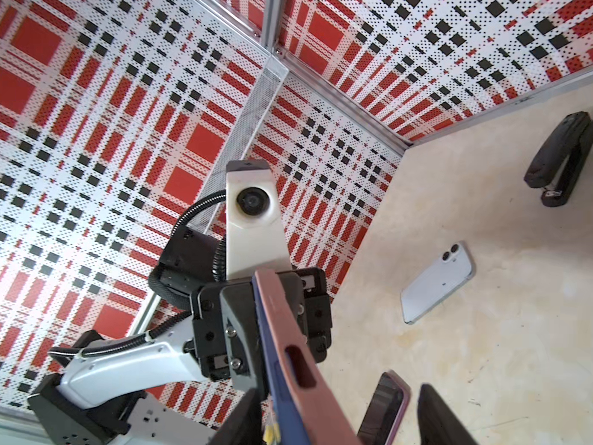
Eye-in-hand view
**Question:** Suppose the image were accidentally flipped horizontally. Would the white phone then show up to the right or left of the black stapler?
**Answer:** right

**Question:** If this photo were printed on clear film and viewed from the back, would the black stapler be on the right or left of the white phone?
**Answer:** left

